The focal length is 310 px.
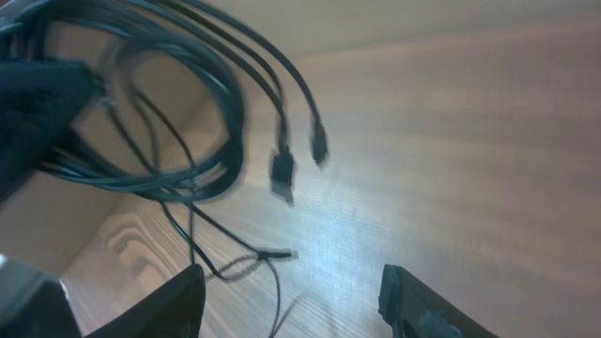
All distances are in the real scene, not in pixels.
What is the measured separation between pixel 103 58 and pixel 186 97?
238 millimetres

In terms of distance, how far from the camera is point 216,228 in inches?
22.66

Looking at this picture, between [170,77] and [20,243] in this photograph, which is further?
[170,77]

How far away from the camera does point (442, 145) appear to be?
425mm

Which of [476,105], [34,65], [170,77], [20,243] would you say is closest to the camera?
[34,65]

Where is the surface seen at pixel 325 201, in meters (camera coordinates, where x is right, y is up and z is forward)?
(0.044, -0.052, 0.477)

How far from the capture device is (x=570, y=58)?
401 millimetres

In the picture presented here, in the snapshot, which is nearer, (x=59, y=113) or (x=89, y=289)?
(x=59, y=113)

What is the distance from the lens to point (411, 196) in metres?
0.40

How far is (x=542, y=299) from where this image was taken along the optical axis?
27.5 centimetres

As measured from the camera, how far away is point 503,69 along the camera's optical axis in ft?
1.47

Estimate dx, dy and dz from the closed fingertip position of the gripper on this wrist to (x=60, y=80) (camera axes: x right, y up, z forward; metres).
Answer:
(-0.093, 0.069, 0.024)

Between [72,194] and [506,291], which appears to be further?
[72,194]

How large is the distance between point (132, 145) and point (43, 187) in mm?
232

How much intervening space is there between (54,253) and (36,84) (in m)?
0.89

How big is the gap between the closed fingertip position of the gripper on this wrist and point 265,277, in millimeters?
381

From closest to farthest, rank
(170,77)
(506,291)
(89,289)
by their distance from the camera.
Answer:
1. (506,291)
2. (89,289)
3. (170,77)

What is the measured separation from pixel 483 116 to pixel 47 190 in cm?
95.4

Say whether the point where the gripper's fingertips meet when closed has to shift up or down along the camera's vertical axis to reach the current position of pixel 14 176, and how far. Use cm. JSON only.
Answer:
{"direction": "up", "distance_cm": 3.1}

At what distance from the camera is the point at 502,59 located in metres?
0.46

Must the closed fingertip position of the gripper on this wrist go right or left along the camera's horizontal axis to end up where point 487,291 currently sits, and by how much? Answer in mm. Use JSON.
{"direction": "right", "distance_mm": 190}

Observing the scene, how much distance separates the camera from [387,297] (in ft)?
0.30

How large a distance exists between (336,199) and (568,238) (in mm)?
269

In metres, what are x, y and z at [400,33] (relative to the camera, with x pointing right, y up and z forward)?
(0.208, 0.272, 0.611)

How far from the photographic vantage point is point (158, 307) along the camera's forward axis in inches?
2.55

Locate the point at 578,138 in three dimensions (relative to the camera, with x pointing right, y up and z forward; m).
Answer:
(0.316, 0.033, 0.338)

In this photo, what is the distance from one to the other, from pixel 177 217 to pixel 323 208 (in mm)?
365
